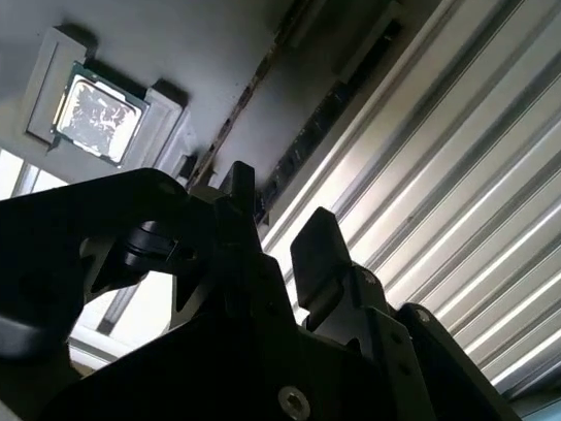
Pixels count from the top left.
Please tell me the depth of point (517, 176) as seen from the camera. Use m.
0.225 m from the camera.
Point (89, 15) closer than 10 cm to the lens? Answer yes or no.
no
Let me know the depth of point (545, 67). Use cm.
Its depth is about 19.9 cm.
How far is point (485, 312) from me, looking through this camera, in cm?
The depth is 26.8 cm.
